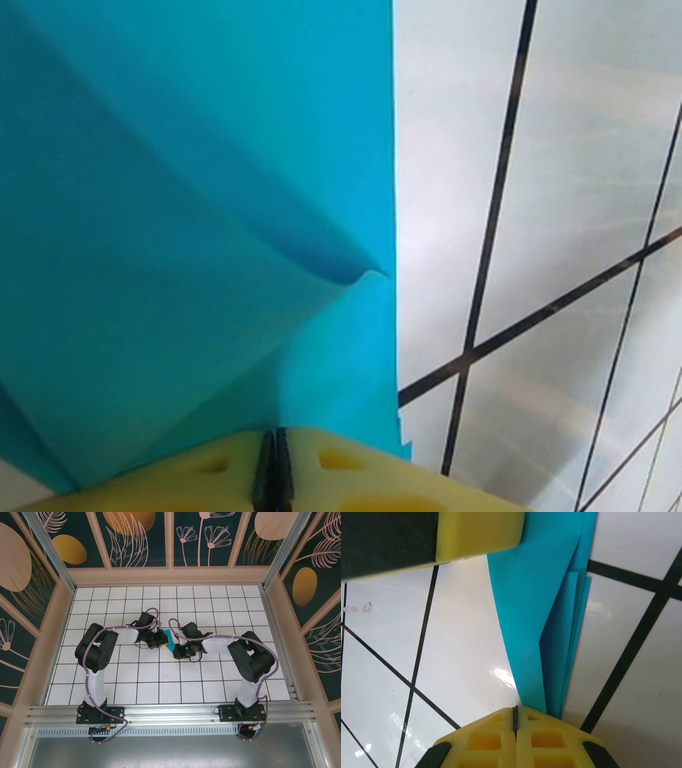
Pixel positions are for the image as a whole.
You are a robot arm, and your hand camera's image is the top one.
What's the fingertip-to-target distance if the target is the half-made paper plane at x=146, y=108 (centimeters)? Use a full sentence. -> The distance from the fingertips to the half-made paper plane at x=146, y=108 is 5.4 cm.
